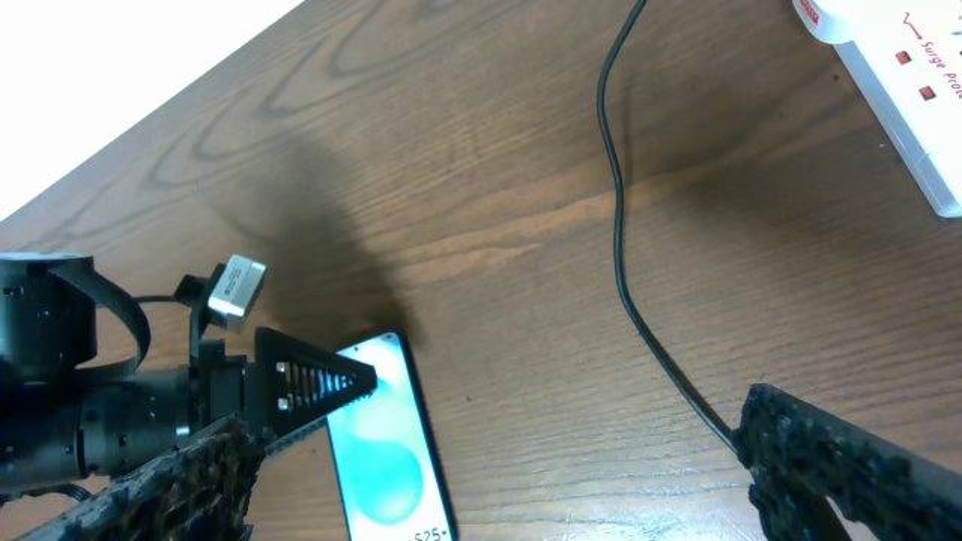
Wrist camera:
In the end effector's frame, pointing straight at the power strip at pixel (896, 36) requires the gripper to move up.
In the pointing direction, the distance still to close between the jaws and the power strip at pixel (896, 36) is 0.199 m.
